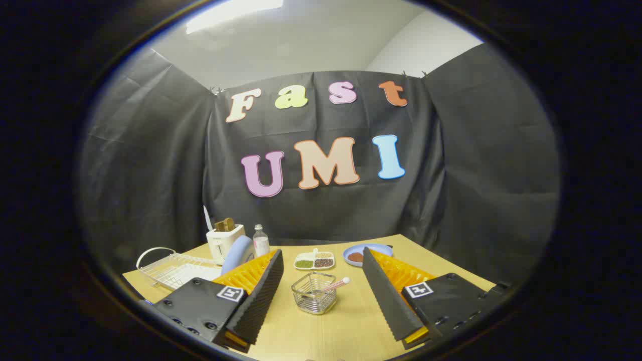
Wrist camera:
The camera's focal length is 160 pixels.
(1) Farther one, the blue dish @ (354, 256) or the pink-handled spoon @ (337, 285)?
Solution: The blue dish
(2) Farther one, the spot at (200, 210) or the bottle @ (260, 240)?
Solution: The spot at (200, 210)
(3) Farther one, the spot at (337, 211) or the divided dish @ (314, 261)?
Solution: The spot at (337, 211)
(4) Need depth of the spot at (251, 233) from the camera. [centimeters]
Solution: Approx. 100.1 centimeters
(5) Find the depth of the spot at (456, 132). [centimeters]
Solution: Approx. 75.5 centimeters
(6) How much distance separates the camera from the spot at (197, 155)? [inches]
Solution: Approx. 36.5 inches
